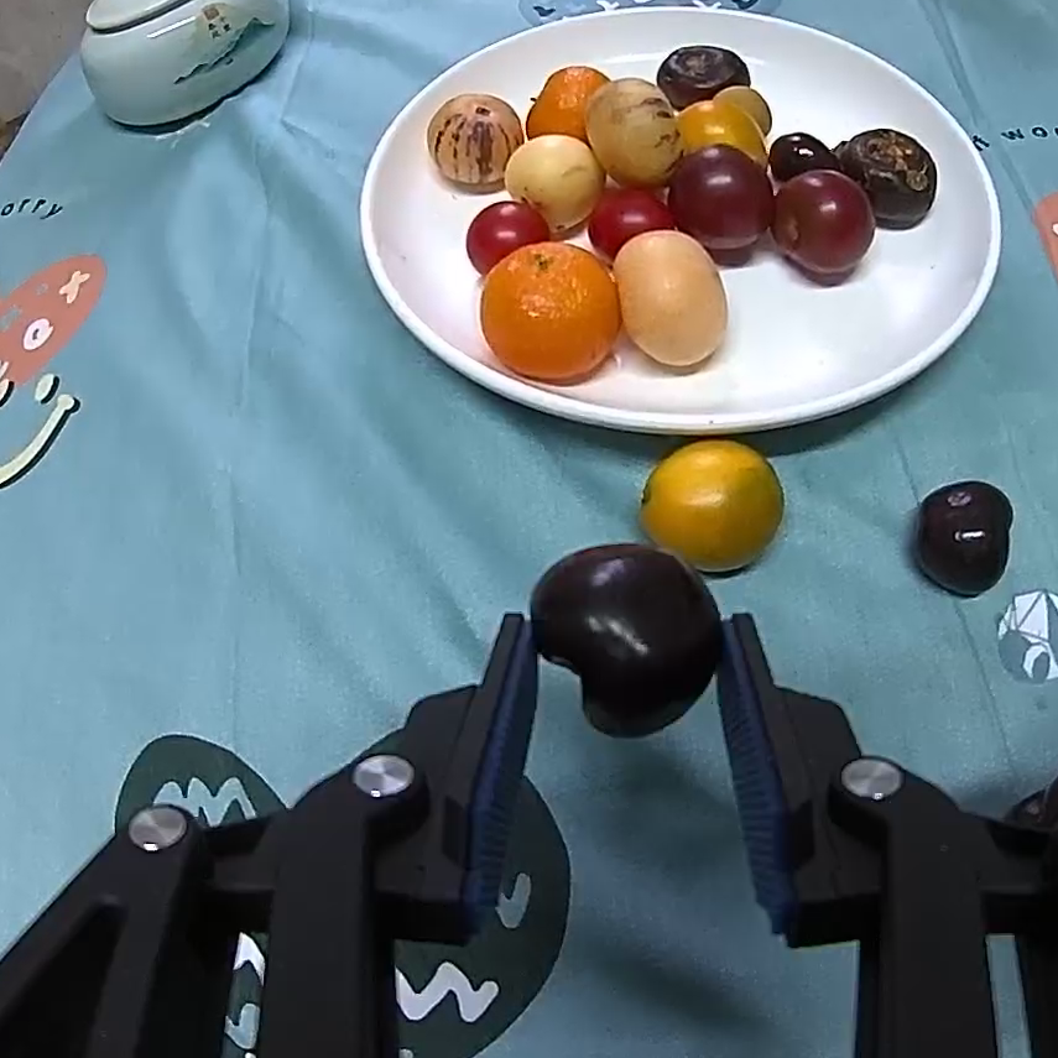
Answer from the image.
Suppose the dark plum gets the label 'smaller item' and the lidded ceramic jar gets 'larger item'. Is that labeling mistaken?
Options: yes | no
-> no
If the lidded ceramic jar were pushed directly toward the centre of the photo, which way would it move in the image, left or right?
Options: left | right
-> right
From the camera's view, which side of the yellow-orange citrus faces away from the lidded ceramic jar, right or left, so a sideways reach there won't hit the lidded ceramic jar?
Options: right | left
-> right
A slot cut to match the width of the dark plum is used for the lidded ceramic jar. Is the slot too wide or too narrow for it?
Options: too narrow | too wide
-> too narrow
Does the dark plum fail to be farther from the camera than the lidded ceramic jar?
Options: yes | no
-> yes
